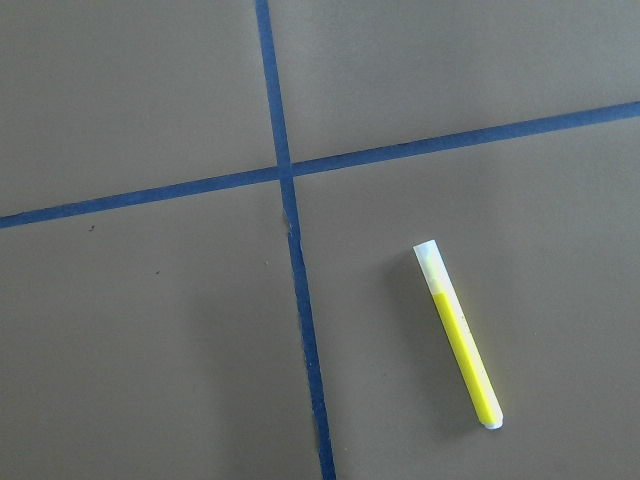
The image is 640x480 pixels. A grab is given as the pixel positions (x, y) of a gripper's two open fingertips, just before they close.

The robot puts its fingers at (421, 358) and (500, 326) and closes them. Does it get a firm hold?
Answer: Yes

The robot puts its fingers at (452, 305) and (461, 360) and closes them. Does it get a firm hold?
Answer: No

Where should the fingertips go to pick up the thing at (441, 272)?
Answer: [[430, 341], [483, 324]]

